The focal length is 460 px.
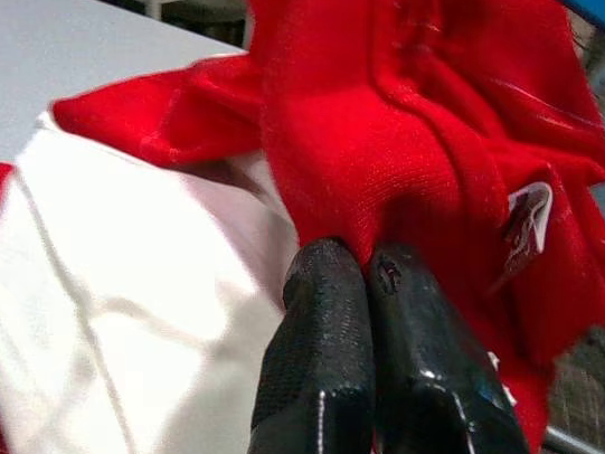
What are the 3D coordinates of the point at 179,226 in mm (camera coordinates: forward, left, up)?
(164, 44, 0)

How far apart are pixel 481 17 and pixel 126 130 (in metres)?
0.141

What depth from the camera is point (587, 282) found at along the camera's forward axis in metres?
0.108

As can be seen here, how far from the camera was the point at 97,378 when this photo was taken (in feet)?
0.429

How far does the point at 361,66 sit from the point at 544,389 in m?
0.105

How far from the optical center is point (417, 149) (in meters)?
0.103

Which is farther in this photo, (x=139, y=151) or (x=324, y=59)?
(x=139, y=151)

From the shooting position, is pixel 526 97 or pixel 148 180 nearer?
pixel 526 97

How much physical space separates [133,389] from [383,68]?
0.370 feet

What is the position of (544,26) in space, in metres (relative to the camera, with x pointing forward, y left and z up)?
(0.115, -0.063, 0.052)

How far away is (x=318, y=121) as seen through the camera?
0.108 metres

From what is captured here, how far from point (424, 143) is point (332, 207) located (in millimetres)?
29

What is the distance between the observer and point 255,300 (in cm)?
14.4

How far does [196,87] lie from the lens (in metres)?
0.184

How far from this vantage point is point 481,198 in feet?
0.340

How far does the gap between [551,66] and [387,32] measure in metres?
0.045

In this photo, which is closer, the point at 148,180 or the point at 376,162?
the point at 376,162

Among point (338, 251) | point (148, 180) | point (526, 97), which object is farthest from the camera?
point (148, 180)

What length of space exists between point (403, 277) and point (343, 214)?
0.023m

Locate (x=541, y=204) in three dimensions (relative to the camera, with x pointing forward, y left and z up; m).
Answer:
(0.107, -0.058, 0.005)

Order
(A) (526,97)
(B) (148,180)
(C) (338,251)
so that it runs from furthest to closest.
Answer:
1. (B) (148,180)
2. (A) (526,97)
3. (C) (338,251)

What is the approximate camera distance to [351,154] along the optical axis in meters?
0.099

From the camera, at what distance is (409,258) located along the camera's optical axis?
81 mm
